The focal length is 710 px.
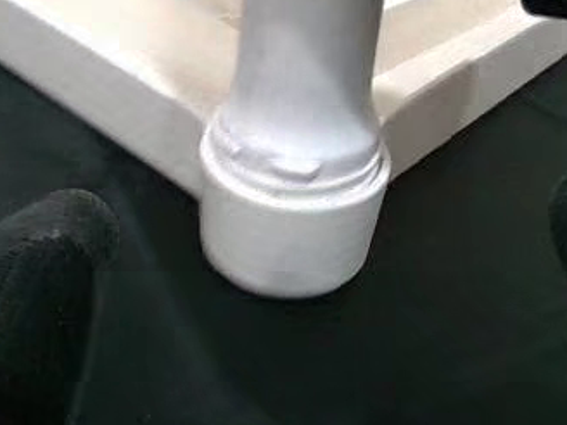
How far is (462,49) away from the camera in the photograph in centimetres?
26.1

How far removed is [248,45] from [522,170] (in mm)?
149

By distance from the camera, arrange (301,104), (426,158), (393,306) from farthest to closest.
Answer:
(426,158), (393,306), (301,104)

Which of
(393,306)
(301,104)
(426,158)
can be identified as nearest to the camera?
(301,104)

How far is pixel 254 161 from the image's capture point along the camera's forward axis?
0.182 meters

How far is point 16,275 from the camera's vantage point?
7.6 cm

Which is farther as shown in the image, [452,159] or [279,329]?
[452,159]

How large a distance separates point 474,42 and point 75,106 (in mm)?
155

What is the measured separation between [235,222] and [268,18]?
58 mm

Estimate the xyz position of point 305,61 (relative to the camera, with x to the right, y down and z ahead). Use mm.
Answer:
(5, -36, 165)

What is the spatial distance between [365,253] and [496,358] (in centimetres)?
4.6

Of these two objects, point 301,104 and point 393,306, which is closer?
point 301,104

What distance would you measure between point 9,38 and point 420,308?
0.191 meters

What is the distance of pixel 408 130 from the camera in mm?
240

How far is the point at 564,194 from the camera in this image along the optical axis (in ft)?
0.321

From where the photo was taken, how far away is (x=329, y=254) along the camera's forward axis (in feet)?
0.644

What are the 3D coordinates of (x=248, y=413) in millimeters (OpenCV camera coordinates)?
(-8, 48, 176)

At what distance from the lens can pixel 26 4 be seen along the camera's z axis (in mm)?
262

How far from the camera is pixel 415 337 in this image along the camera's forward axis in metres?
0.200

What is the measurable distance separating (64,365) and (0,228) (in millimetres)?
19

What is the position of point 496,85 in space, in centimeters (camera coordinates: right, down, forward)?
(9.1, -5.4, 29.4)

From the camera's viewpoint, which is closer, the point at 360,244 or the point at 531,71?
the point at 360,244

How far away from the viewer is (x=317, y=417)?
17.7 centimetres
